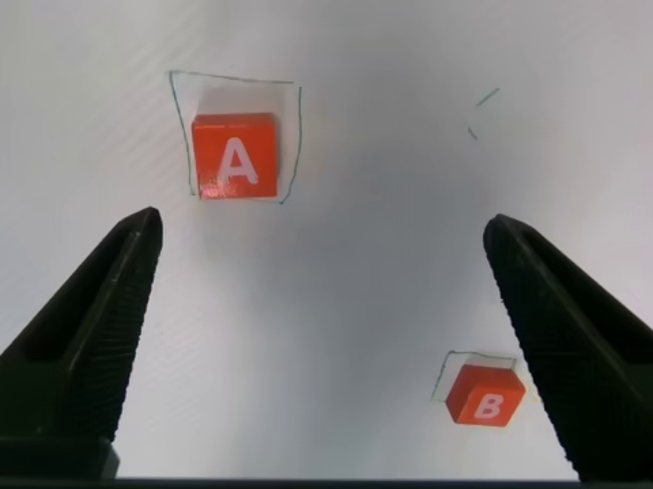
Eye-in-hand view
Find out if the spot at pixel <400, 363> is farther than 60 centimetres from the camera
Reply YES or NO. NO
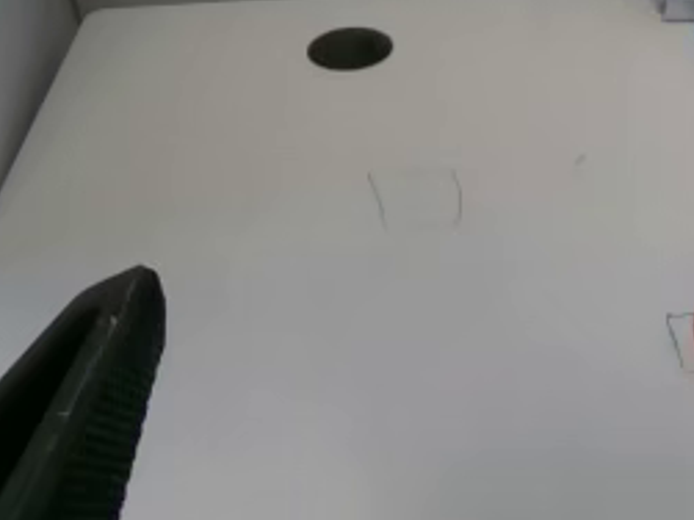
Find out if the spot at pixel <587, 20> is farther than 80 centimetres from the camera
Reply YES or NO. NO
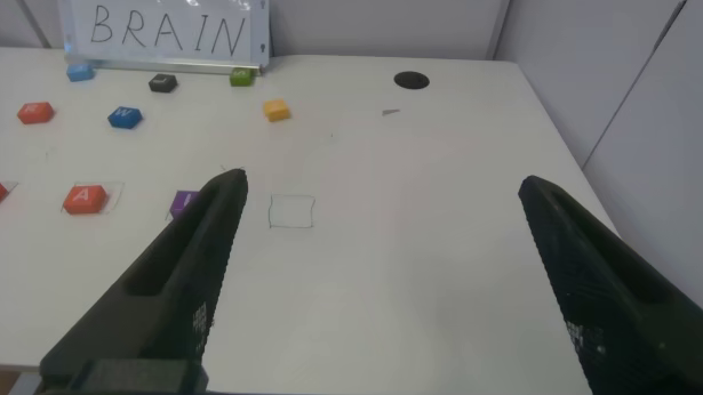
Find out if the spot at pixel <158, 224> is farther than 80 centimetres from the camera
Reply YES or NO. NO
